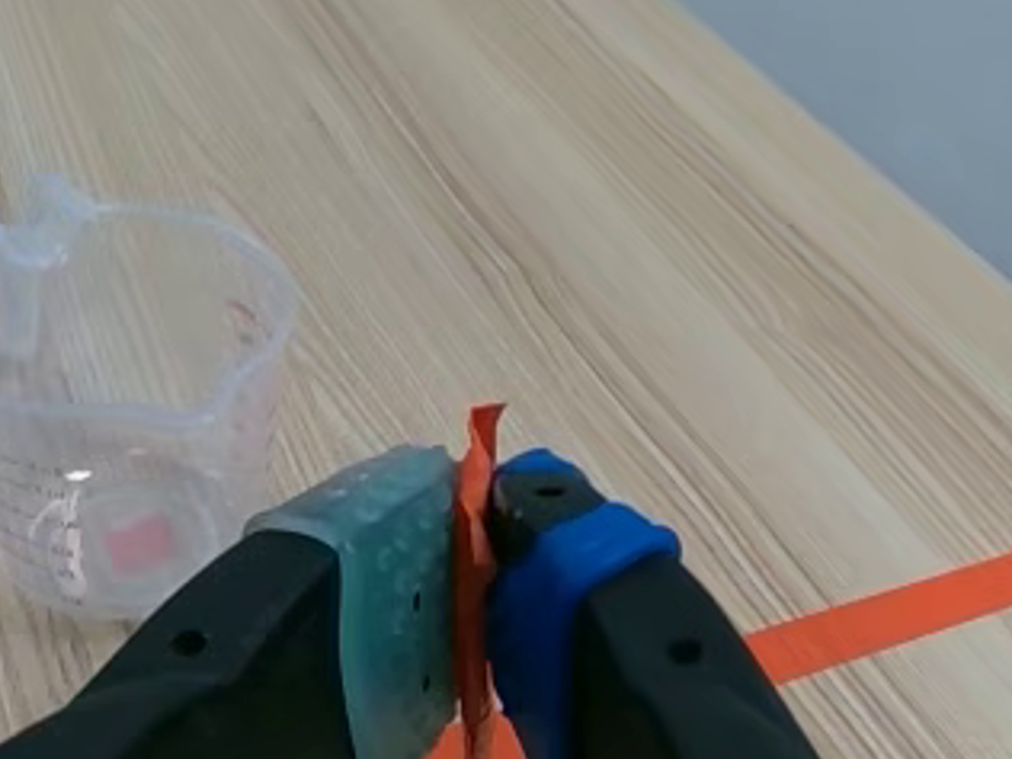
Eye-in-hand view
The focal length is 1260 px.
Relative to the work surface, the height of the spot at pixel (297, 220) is 0.0 cm.
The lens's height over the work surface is 28.1 cm.
